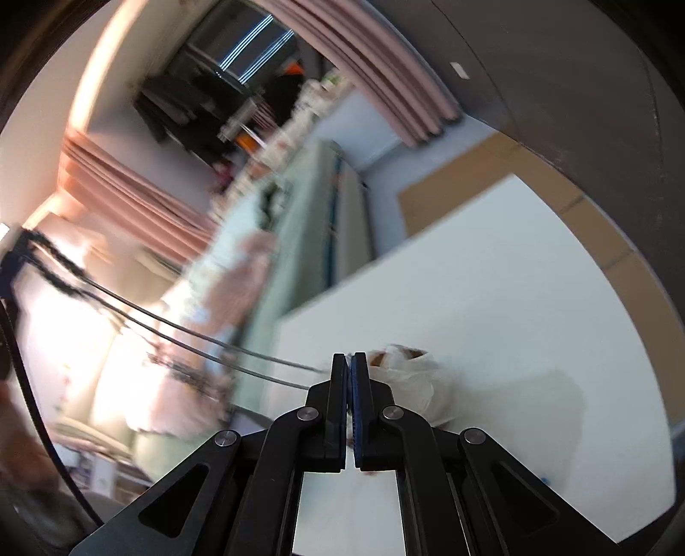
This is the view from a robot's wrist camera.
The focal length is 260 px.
distance from camera to the spot at 266,76:
68.3 in
distance the spot at 337,69 to the spot at 169,417:
71.4 in
the spot at 443,448 vs the spot at 337,69 closest:
the spot at 443,448
the spot at 501,202 camera depth:
9.6 in
